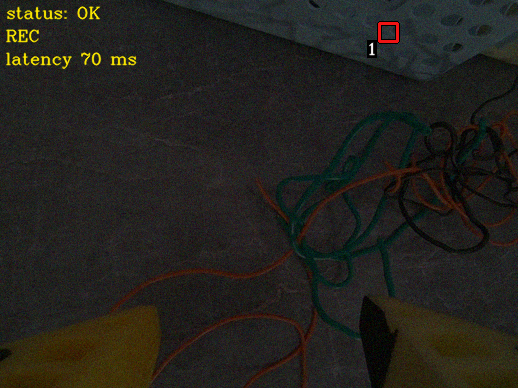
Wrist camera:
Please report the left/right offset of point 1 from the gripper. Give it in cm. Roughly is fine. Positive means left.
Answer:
-6
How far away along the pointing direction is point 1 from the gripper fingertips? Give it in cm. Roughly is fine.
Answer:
11
